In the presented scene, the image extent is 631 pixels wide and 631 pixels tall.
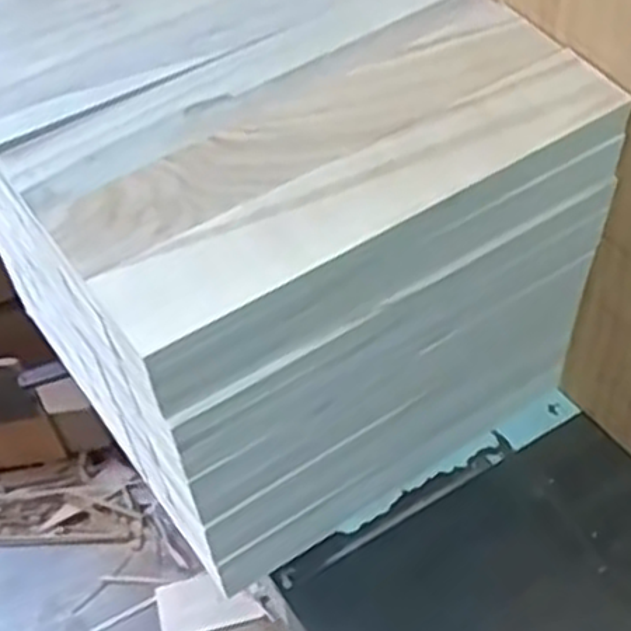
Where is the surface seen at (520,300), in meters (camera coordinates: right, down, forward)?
(0.135, -0.009, 0.631)

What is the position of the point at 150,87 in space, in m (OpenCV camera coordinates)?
(-0.092, -0.128, 0.583)

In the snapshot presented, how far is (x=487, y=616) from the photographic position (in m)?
0.651

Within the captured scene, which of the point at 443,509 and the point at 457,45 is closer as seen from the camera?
the point at 457,45

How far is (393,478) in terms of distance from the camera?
27.55 inches

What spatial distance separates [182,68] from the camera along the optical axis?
589 millimetres

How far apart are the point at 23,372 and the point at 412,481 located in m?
1.052

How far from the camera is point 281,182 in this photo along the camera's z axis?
1.694 ft

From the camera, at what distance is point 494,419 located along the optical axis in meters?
0.730

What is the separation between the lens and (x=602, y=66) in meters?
0.549

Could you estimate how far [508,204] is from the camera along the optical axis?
1.775 ft

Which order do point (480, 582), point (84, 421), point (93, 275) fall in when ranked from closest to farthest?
point (93, 275) → point (480, 582) → point (84, 421)

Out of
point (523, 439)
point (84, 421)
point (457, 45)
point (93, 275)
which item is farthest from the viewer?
point (84, 421)

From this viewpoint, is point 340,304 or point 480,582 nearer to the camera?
point 340,304

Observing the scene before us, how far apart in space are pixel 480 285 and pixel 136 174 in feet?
0.675

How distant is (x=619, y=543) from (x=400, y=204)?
13.22 inches

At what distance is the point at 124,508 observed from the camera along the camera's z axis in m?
1.806

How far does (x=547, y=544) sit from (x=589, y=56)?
1.103ft

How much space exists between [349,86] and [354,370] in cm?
16.1

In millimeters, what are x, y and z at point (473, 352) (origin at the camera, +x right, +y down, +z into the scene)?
(105, 25, 641)

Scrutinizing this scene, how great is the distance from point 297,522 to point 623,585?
0.235 m

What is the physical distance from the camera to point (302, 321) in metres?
0.502

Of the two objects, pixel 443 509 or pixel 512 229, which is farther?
pixel 443 509
